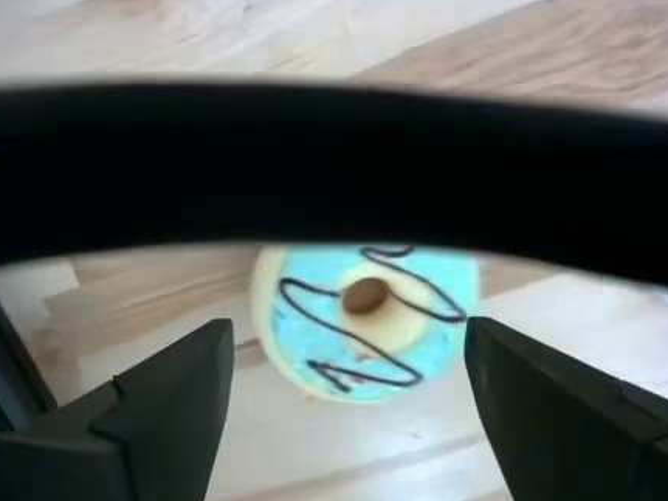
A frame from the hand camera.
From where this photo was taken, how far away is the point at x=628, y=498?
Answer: about 6.2 cm
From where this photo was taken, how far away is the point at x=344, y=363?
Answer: about 18.8 cm
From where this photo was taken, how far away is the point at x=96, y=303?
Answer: about 19.4 cm
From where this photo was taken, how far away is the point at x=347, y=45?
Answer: about 17.2 cm
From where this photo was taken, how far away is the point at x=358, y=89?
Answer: about 17.2 cm
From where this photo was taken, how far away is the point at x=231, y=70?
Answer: about 17.0 cm
